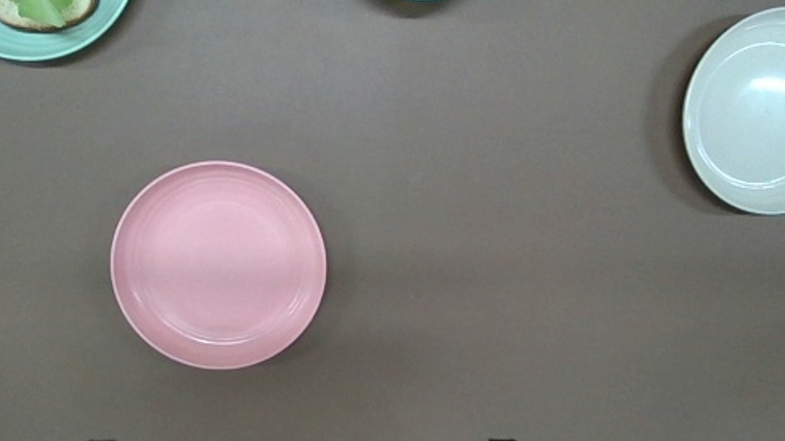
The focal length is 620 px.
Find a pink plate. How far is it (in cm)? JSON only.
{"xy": [219, 265], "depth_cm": 60.2}
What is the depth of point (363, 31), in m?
0.580
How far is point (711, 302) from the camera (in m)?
0.640
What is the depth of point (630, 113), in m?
0.607
